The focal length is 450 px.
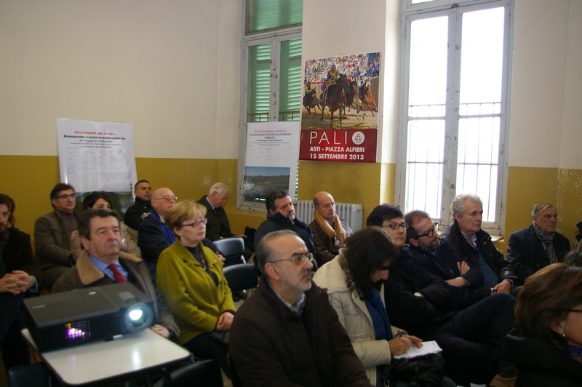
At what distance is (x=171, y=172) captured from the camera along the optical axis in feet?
18.2

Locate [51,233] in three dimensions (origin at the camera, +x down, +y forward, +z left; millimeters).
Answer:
(310, 3461, 1841)

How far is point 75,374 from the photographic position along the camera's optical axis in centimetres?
141

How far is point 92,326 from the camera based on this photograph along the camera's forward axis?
1606 millimetres

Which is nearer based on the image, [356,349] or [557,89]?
[356,349]

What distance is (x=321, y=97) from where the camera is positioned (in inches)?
204

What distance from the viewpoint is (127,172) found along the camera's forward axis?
5.06 m

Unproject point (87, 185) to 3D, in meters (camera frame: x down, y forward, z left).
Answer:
(-0.08, 4.68, 2.11)

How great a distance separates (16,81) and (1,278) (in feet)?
7.19

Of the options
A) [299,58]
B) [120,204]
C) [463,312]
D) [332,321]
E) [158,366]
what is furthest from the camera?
[299,58]

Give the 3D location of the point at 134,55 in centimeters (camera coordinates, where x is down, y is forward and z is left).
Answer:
(-156, 511, 178)

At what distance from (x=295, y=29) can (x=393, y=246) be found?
14.4ft

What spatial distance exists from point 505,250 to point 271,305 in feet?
10.9

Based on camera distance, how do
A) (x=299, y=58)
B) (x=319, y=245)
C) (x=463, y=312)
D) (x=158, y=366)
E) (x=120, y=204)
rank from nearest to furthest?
1. (x=158, y=366)
2. (x=463, y=312)
3. (x=319, y=245)
4. (x=120, y=204)
5. (x=299, y=58)

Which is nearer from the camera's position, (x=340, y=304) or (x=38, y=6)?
(x=340, y=304)

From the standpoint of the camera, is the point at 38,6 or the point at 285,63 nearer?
the point at 38,6

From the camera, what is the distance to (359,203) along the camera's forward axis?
16.6ft

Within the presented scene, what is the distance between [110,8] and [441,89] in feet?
12.1

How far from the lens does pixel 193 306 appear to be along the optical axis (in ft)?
7.97

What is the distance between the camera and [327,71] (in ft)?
16.8

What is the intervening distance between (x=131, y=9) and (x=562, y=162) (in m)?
4.70

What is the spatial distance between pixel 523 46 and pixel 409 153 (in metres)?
1.58

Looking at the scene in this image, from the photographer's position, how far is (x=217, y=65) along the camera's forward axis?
6141 millimetres
